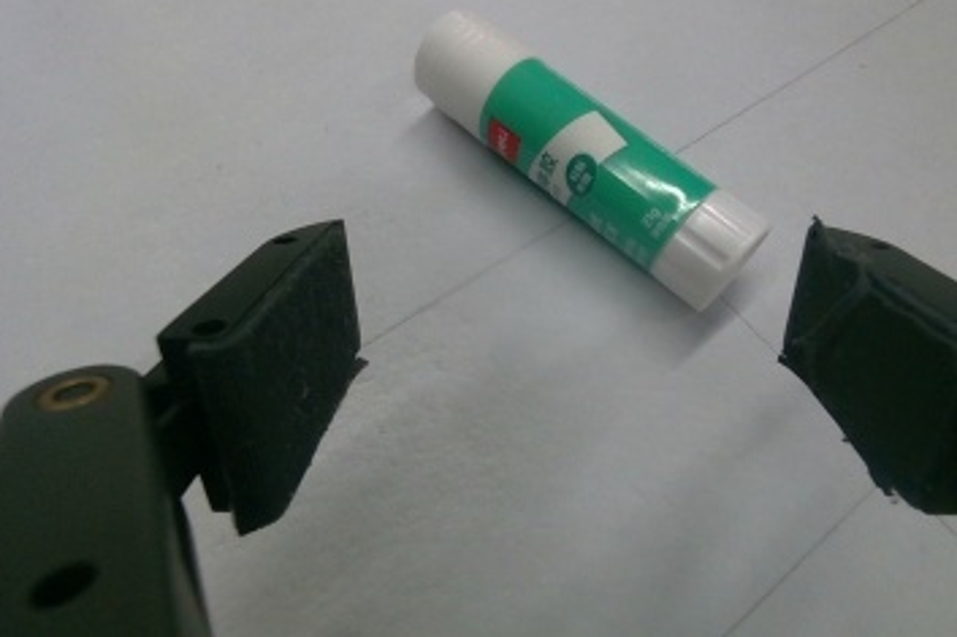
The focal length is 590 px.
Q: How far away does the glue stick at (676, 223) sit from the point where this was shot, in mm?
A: Roughly 126mm
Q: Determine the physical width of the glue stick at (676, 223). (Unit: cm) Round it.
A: Roughly 2cm
